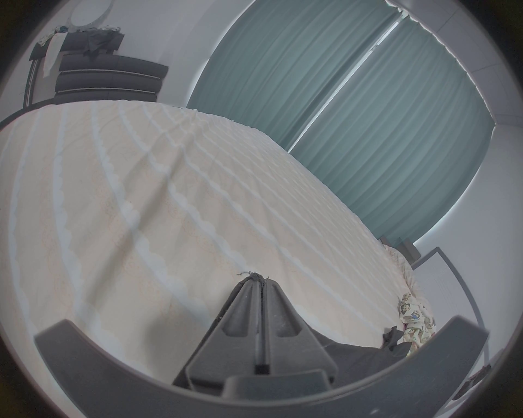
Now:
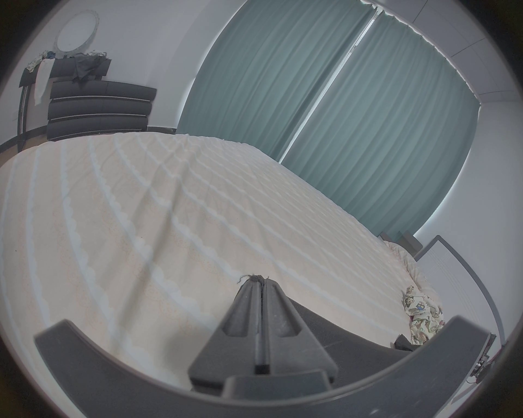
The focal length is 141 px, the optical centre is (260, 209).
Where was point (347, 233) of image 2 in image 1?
[351, 230]
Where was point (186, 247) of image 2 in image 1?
[180, 218]
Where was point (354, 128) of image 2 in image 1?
[367, 127]
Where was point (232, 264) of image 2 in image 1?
[232, 244]
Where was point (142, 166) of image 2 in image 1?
[144, 132]
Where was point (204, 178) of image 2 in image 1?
[210, 152]
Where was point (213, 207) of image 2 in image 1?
[216, 181]
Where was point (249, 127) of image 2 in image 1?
[260, 114]
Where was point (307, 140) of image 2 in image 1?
[318, 133]
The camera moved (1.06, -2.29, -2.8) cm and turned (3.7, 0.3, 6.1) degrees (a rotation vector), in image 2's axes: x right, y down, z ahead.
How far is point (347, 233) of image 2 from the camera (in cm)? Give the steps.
Same point in image 1: (351, 230)
Lens distortion: too large to triangulate
Depth by eye: about 62.6 cm
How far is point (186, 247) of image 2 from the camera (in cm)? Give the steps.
Same point in image 1: (180, 218)
Lens distortion: too large to triangulate
Depth by eye: about 18.7 cm
